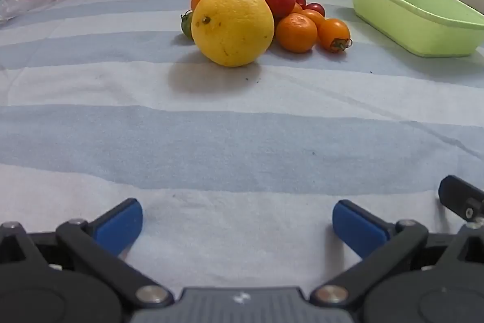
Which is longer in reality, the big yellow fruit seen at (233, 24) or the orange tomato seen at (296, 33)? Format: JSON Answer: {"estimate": "big yellow fruit"}
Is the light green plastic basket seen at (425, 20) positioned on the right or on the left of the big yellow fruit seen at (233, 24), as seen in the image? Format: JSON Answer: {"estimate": "right"}
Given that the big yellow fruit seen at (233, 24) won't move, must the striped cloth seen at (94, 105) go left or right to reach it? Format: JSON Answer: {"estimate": "right"}
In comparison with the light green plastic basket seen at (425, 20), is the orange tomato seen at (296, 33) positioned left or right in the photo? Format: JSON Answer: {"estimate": "left"}
